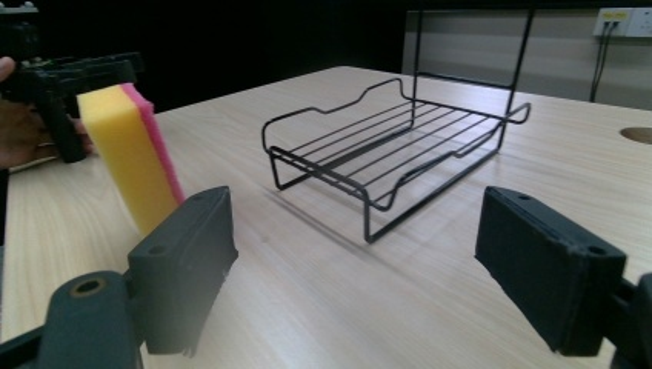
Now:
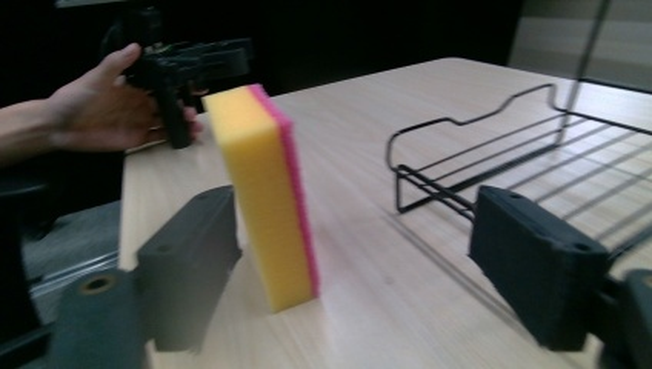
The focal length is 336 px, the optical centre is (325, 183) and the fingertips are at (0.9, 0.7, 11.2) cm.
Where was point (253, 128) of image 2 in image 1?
[115, 111]
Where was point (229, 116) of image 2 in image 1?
[97, 105]
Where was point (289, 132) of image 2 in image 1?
[149, 113]
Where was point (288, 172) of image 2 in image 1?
[153, 147]
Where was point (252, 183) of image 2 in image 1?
[121, 156]
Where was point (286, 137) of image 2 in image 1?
[147, 116]
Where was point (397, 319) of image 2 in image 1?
[268, 263]
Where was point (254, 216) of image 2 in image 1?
[128, 186]
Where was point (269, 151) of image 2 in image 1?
[132, 128]
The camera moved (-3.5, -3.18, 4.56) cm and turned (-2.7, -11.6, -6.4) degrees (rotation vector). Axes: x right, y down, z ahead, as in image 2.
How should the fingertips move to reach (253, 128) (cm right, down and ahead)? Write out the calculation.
Match in image 1: (115, 111)
Lens distortion: small
With the camera's turn undone = (115, 111) rotated by (2.7, 11.6, 6.4) degrees = (207, 84)
Disparity in x = 207 - 253 = -46 px
Pixels from centre = 207 - 325 = -118 px
Depth = (focal length * move right - pixels from centre * move ahead) / disparity = (336 * (-3.5) - (-118) * 4.56) / (-46) = (-1176 - (-538.08)) / (-46) = -637.92 / (-46) = 13.9 cm
Right of the camera = (x - centre x) * depth / focal length = (253 - 325) * 13.9 / 336 = -3.0 cm
Down from the camera = (y - centre y) * depth / focal length = (128 - 183) * 13.9 / 336 = -2.3 cm
From the fingertips = (right, down, depth) - fingertips = (-3.0, -2.3, 13.9) - (0.9, 0.7, 11.2) = (-3.9, -3.0, 2.7) cm
If I closed now, would that point be between the fingertips? no
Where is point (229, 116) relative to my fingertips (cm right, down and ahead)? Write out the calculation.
Match in image 1: (97, 105)
Lens distortion: small
With the camera's turn undone = (97, 105) rotated by (2.7, 11.6, 6.4) degrees = (193, 78)
Disparity in y = 78 - 116 = -38 px
Pixels from centre = 78 - 183 = -105 px
Depth = (focal length * move down - pixels from centre * move ahead) / disparity = (336 * (-3.18) - (-105) * 4.56) / (-38) = (-1068.48 - (-478.8)) / (-38) = -589.68 / (-38) = 15.5 cm
Right of the camera = (x - centre x) * depth / focal length = (229 - 325) * 15.5 / 336 = -4.4 cm
Down from the camera = (y - centre y) * depth / focal length = (116 - 183) * 15.5 / 336 = -3.1 cm
From the fingertips = (right, down, depth) - fingertips = (-4.4, -3.1, 15.5) - (0.9, 0.7, 11.2) = (-5.3, -3.8, 4.3) cm
If I closed now, would that point be between the fingertips? no
